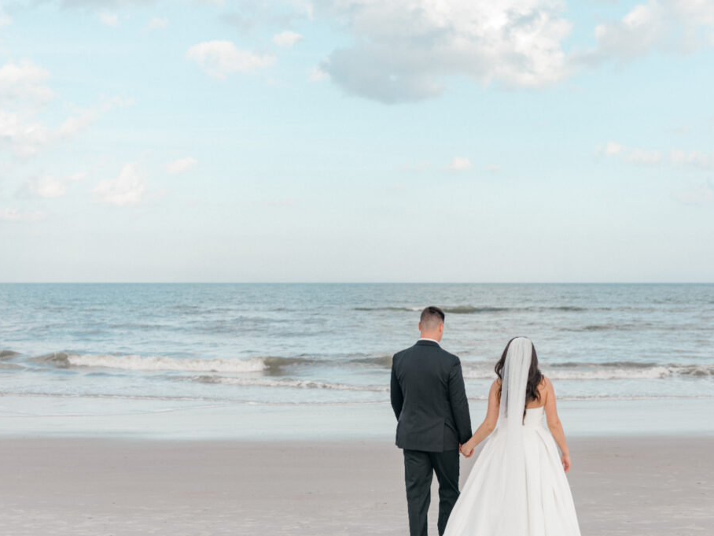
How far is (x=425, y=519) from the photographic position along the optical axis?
4618 mm

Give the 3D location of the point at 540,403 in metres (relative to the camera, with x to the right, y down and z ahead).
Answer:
(1.03, 0.76, 4.18)

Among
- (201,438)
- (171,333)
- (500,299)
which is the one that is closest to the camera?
(201,438)

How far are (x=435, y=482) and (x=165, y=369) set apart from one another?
15471 mm

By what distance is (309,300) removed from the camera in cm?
7205

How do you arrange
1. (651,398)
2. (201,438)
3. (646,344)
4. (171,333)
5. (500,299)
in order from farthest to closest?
(500,299) → (171,333) → (646,344) → (651,398) → (201,438)

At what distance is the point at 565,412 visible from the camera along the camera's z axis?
12075 mm

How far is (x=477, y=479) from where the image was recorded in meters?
4.28

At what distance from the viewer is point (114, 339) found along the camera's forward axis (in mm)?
32177

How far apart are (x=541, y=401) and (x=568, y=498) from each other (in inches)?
22.1

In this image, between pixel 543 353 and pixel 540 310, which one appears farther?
pixel 540 310

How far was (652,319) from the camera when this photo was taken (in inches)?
1683

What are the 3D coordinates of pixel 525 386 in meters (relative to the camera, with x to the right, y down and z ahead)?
(0.93, 0.66, 4.13)

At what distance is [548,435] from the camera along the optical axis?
4209 mm

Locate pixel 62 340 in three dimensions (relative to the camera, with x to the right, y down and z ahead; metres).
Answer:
(-12.55, 3.09, 31.36)

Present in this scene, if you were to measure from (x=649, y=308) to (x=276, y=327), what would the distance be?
2957 centimetres

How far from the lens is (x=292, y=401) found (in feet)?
46.5

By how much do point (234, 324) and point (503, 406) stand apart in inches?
1504

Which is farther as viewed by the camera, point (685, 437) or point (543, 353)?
point (543, 353)

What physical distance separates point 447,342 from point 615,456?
19.6 m

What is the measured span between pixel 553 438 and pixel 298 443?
17.7 feet

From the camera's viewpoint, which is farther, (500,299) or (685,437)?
(500,299)

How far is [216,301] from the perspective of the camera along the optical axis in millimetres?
68450
